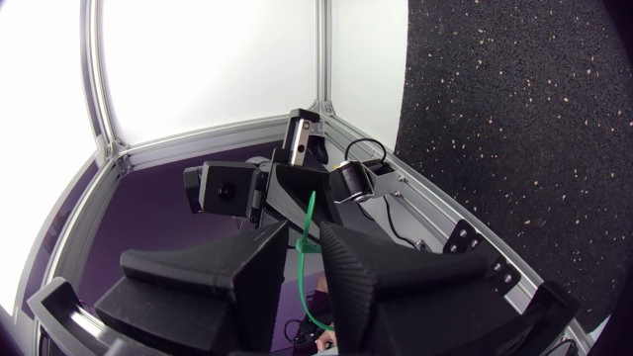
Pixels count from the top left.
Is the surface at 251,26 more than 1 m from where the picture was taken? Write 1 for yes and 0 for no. 0
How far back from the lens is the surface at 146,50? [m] 0.479 m
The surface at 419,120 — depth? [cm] 39.2 cm
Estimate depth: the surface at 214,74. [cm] 60.7 cm
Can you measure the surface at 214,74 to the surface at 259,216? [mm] 581 mm
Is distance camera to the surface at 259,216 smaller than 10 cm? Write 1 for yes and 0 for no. 0
